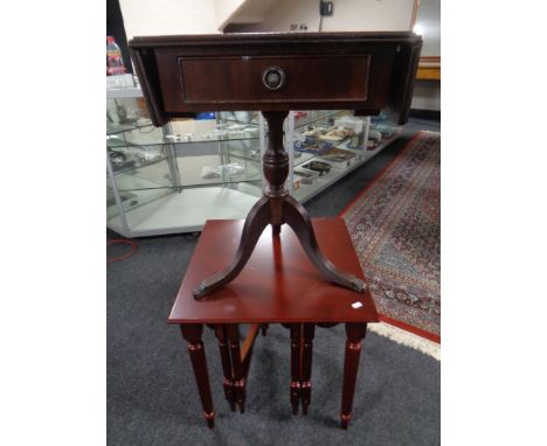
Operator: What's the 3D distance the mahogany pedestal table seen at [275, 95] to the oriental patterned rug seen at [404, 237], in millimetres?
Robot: 1455
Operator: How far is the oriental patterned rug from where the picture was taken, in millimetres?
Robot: 1952
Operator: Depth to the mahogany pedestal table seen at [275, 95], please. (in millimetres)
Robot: 691
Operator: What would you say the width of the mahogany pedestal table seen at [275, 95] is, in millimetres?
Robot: 457
